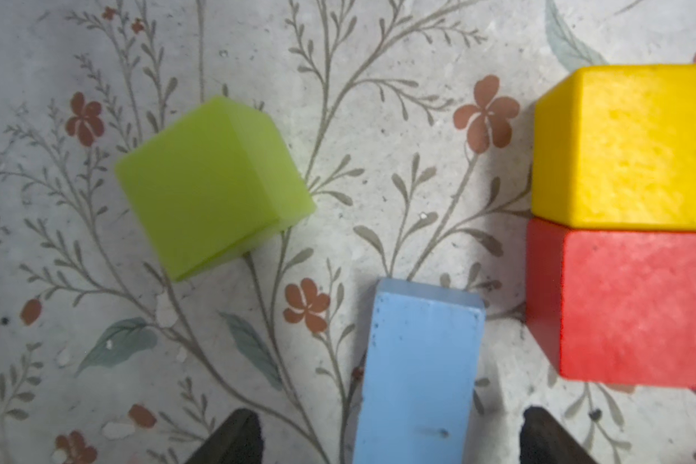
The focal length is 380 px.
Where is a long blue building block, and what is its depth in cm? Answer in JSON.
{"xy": [418, 406], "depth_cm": 9.9}
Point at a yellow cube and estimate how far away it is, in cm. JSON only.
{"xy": [634, 148], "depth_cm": 7.8}
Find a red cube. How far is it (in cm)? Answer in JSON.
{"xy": [628, 299], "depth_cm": 8.1}
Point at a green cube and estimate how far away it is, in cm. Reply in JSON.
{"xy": [213, 184], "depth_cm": 8.6}
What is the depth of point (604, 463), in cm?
10.6
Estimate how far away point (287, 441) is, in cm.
11.4
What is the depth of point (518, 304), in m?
0.107
